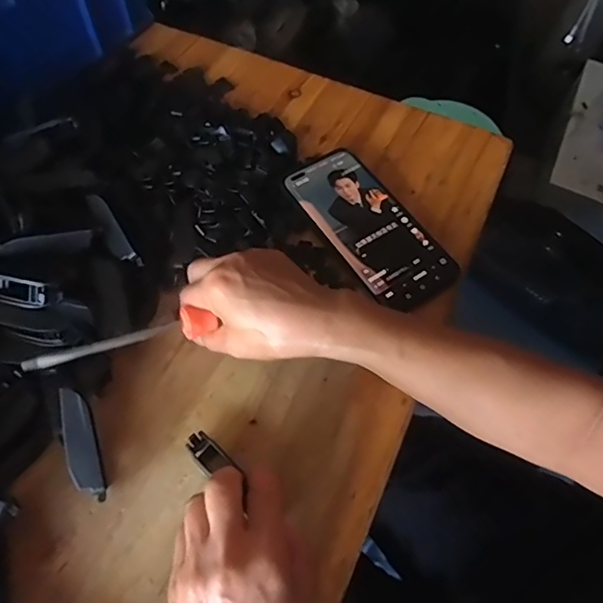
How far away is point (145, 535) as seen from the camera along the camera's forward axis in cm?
34.7

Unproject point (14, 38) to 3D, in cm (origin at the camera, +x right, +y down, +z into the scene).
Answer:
(-26.1, -24.0, 46.8)

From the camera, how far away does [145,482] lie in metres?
0.36

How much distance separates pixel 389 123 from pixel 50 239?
13.27 inches

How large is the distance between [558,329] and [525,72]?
2.446ft

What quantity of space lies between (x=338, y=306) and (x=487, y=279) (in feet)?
1.21

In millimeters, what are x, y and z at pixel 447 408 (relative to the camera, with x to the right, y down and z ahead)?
(99, 71, 361)

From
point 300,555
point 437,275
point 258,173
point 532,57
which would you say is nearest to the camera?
point 300,555

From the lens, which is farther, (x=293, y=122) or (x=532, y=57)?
(x=532, y=57)

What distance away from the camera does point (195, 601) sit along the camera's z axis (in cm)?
26.9

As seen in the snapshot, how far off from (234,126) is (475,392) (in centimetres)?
32.6

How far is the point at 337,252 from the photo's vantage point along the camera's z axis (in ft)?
1.43

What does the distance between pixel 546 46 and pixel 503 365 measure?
994mm

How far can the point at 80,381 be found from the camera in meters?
0.38

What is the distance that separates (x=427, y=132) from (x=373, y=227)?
141mm

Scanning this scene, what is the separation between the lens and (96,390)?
1.259 ft

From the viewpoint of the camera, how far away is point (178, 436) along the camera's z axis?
37.5 centimetres

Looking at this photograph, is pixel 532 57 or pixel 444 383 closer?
pixel 444 383

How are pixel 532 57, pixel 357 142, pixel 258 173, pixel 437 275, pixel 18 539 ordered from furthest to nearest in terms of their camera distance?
pixel 532 57 > pixel 357 142 > pixel 258 173 > pixel 437 275 > pixel 18 539

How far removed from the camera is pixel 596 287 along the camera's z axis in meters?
0.58

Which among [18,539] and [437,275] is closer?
[18,539]

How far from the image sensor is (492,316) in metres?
0.64

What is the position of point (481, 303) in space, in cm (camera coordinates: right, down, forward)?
(22.3, 0.1, 64.7)
